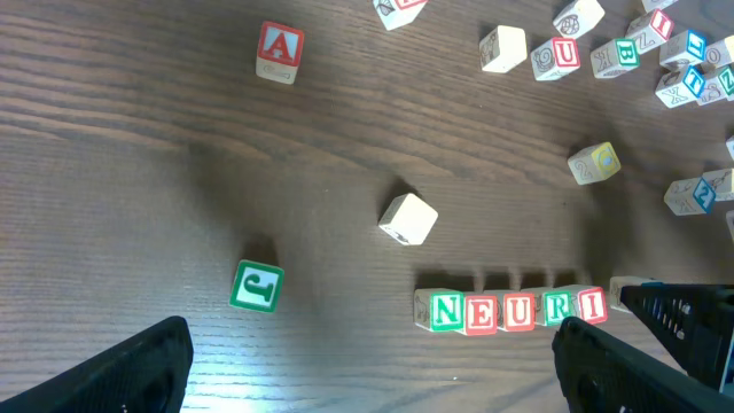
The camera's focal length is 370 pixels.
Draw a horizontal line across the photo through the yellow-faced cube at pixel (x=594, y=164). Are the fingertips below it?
yes
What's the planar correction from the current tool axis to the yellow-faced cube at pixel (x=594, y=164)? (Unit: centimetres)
right by 22cm, then down by 5cm
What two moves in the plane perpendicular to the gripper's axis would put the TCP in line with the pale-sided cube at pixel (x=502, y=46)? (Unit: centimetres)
right by 12cm, then up by 6cm
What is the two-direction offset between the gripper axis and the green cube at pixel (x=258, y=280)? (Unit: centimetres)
left by 7cm, then down by 8cm
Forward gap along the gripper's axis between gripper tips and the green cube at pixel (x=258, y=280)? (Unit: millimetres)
131mm
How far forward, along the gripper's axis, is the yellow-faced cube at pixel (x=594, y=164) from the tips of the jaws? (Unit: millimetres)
269mm
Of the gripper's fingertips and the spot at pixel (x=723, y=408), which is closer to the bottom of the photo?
the spot at pixel (x=723, y=408)
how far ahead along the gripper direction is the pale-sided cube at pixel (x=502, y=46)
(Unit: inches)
12in
